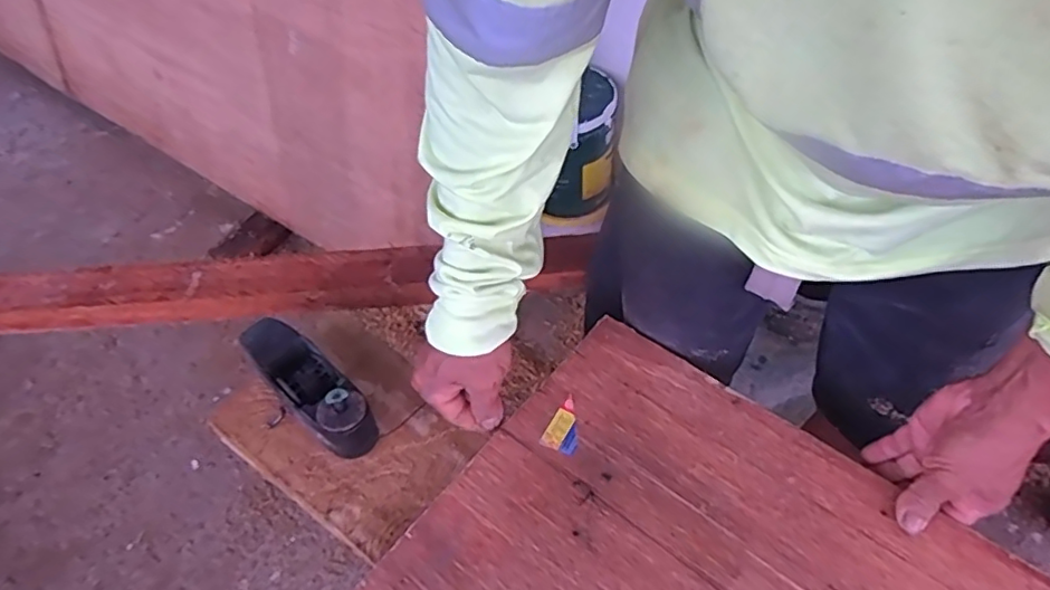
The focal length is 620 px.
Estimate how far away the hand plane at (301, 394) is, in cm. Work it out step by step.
Edge pixels: (251, 324), (372, 448)
Physical size: about 14.3 cm
Apparent size = sqrt((372 - 251)^2 + (448 - 324)^2) = 173 px
Depth = focal length * physical size / apparent size = 620 * 14.3 / 173 = 51.2 cm
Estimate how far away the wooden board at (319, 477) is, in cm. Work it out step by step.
Edge pixels: (288, 318), (465, 465)
Physical size: about 19.6 cm
Apparent size = sqrt((465 - 288)^2 + (465 - 318)^2) = 230 px
Depth = focal length * physical size / apparent size = 620 * 19.6 / 230 = 52.8 cm
